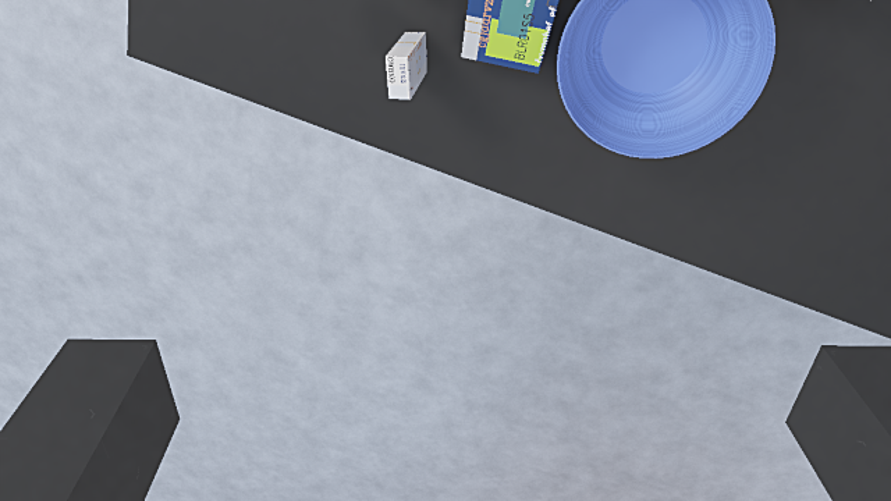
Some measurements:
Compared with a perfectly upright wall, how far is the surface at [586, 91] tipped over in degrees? 37°
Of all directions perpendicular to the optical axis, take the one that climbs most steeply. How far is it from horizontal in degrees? 34°
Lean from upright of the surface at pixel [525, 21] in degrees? 63°
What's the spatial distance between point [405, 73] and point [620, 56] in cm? 16.2 cm
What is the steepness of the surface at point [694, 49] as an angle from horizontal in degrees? 0°
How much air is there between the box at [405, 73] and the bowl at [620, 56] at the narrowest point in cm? 10.0 cm
